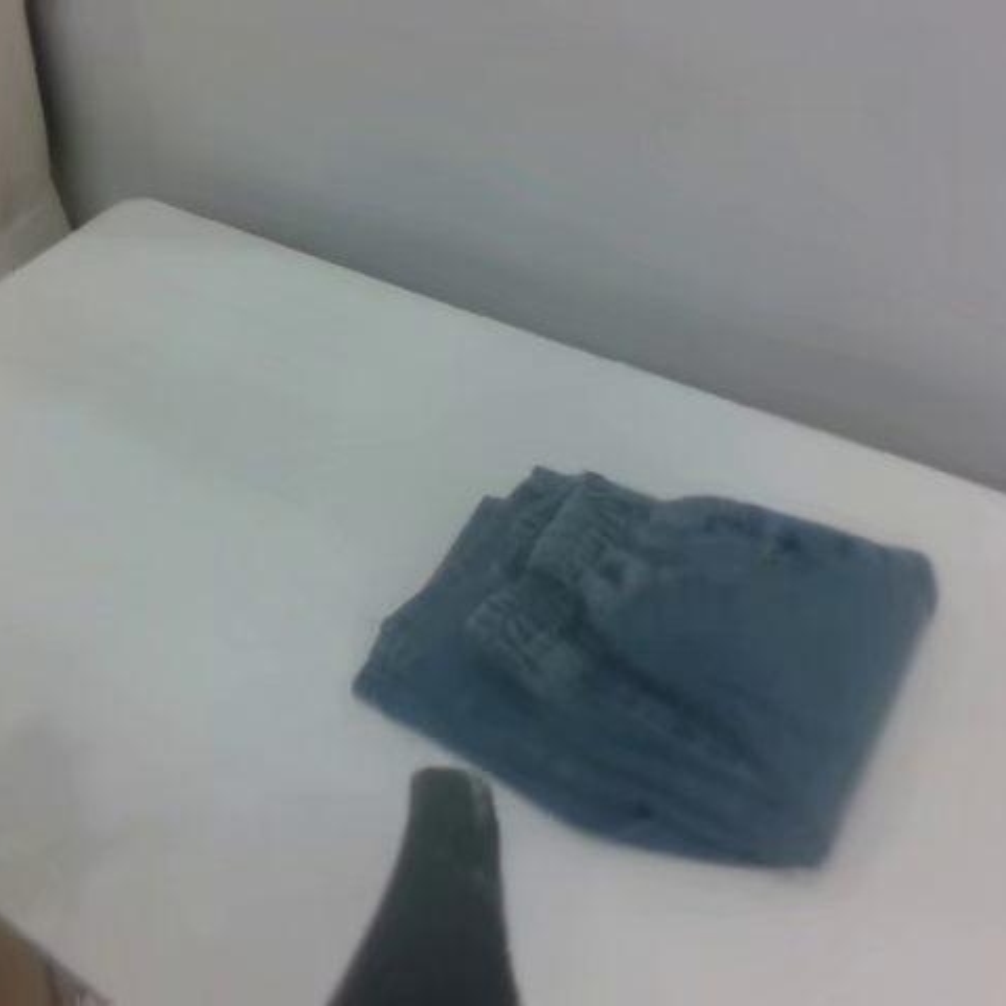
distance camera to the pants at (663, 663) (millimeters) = 678
